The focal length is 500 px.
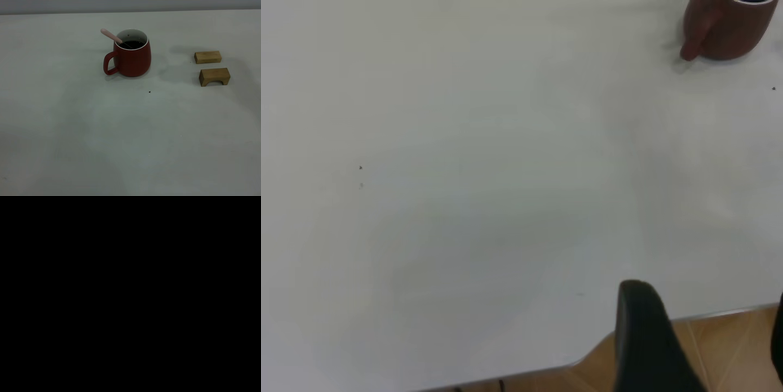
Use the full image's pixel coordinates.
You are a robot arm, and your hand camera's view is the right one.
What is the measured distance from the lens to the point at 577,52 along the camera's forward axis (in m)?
0.60

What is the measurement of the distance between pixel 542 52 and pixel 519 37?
0.119 ft

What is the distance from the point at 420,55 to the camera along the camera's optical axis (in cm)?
59.9

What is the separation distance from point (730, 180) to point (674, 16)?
235 mm

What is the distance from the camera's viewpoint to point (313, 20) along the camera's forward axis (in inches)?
24.35

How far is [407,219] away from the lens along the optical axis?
508 mm

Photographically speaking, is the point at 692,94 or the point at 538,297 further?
the point at 692,94

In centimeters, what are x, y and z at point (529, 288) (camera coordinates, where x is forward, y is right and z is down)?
(48.0, 0.2, 8.3)

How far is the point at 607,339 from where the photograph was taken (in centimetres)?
46.1

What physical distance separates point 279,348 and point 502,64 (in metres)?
0.38

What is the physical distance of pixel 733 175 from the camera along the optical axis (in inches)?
21.10

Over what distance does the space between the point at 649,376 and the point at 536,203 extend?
17.16 inches

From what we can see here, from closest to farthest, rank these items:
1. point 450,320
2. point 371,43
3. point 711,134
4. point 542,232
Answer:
point 450,320 < point 542,232 < point 711,134 < point 371,43

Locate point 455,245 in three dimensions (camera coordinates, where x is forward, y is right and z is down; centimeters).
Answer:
(49.7, -7.2, 4.3)

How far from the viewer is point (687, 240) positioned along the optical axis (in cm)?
50.4

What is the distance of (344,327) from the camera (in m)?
0.46

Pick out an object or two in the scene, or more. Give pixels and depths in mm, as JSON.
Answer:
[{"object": "cup", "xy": [729, 34], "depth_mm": 552}]

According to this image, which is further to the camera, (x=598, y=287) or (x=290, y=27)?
(x=290, y=27)
